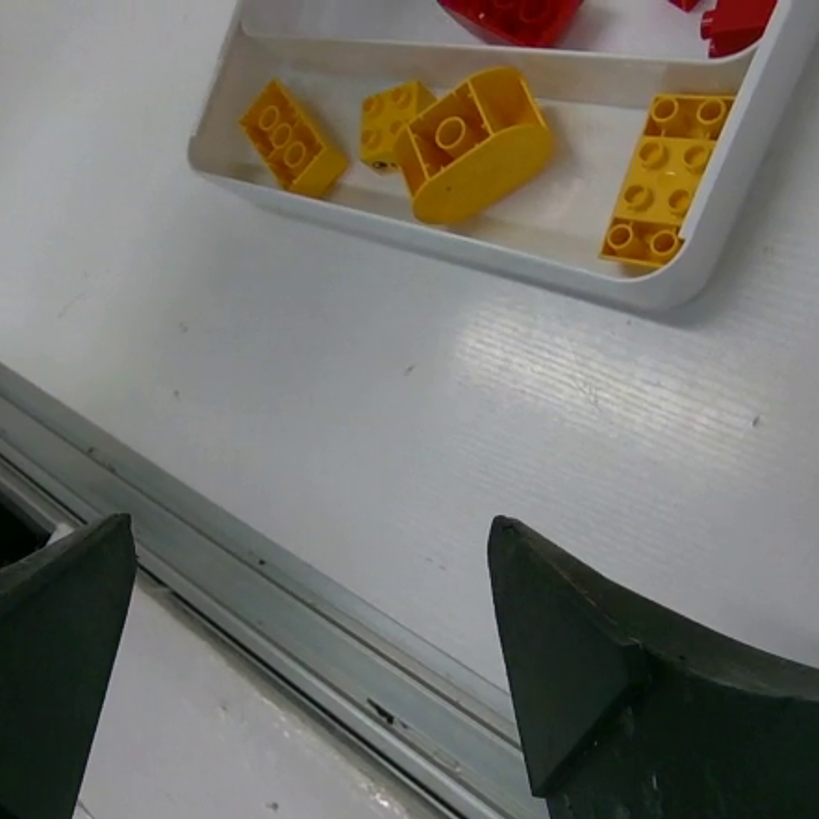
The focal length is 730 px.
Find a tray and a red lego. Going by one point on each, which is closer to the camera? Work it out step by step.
Tray: at (340, 50), depth ≈ 35.5 cm
Red lego: at (734, 32), depth ≈ 24.2 cm
Compare the depths: 24.2 < 35.5
Closer to the camera: red lego
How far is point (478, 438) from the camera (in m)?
0.317
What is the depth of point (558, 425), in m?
0.296
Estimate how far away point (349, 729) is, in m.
0.352
